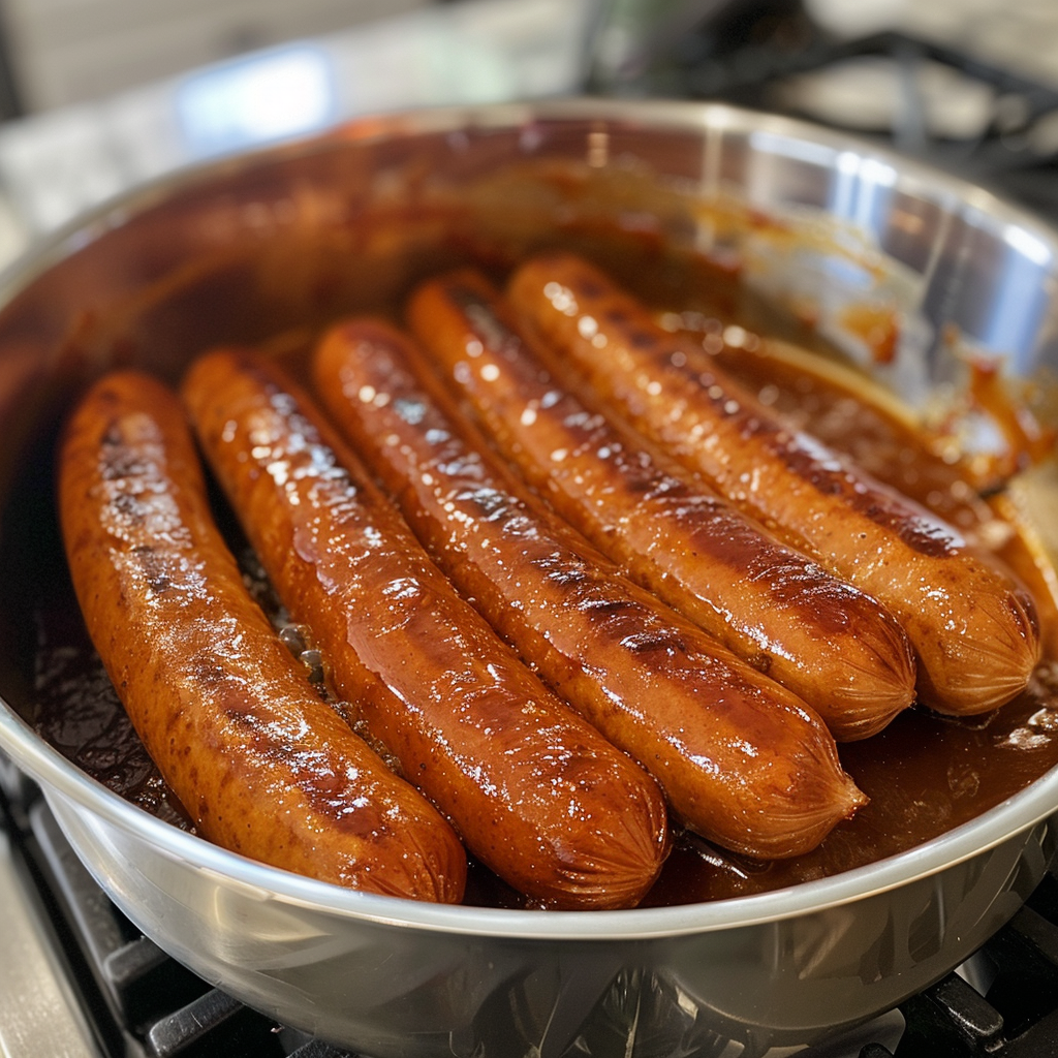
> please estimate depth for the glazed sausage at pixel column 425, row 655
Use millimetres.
The glazed sausage at pixel column 425, row 655 is at a depth of 324 mm.
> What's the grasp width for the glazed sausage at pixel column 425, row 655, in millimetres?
The breadth of the glazed sausage at pixel column 425, row 655 is about 29 mm.
